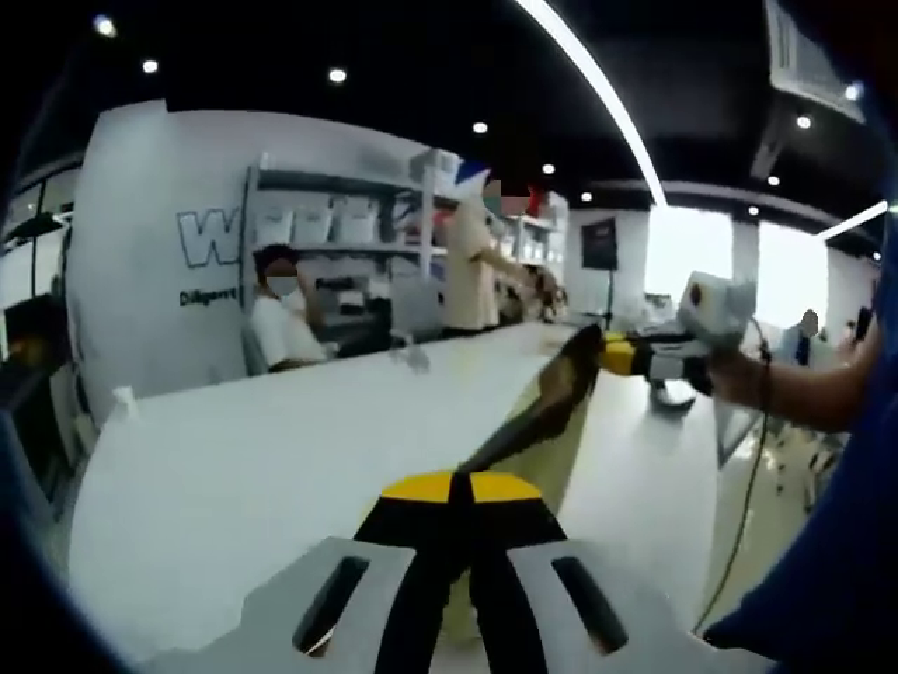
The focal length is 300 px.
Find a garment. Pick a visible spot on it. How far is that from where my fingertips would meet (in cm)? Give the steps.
Where the fingertips would meet: at (450, 451), depth: about 12.4 cm
Garment: at (472, 309), depth: about 156.4 cm
Forward = object depth - fingertip depth = 156.4 - 12.4 = 144.0 cm
Right of the fingertips: about 8.7 cm
Down from the fingertips: about -19.3 cm
Total distance = sqrt(forward^2 + right^2 + down^2) = sqrt(144.0^2 + 8.7^2 + (-19.3)^2) = 145.5 cm
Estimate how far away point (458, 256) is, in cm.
153.9
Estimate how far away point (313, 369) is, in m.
0.971
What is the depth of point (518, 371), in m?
1.073
